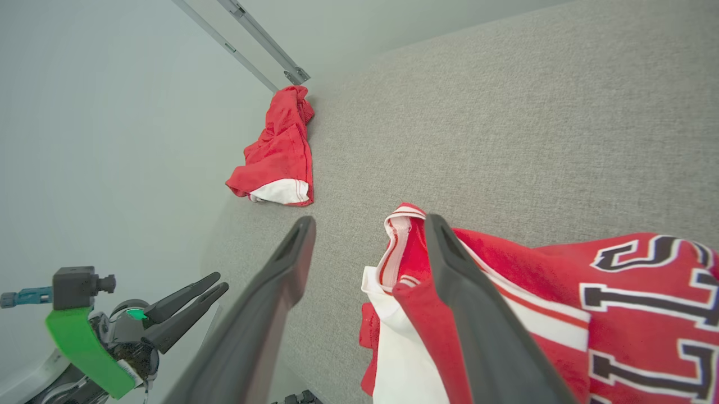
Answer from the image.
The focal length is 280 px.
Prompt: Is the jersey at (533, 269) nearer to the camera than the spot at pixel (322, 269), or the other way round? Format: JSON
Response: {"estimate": "jersey at (533, 269)"}

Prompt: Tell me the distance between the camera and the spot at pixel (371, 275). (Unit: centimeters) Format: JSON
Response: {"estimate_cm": 24.1}

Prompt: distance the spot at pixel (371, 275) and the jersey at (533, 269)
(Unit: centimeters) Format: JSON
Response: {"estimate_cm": 12.6}

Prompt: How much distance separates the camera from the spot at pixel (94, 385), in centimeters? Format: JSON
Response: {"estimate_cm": 24.2}

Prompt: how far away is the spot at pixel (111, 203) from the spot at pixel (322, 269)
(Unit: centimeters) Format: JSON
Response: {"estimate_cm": 69.6}

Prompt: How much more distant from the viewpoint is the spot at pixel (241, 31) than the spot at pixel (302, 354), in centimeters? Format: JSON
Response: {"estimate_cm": 63.9}

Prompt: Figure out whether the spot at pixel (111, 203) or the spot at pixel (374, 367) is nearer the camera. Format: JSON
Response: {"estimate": "spot at pixel (374, 367)"}

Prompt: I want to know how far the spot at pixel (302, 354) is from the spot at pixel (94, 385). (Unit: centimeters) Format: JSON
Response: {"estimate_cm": 19.5}

